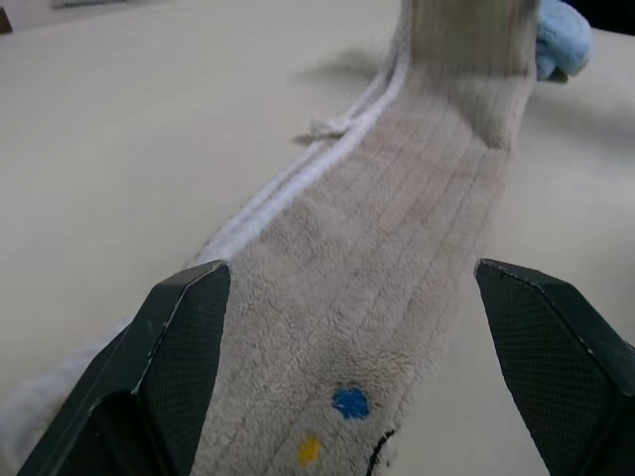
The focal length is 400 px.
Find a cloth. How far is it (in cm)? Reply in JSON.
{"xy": [351, 255], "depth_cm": 17.0}
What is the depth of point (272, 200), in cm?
19.1
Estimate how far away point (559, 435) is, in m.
0.068
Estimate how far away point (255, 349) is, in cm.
13.2
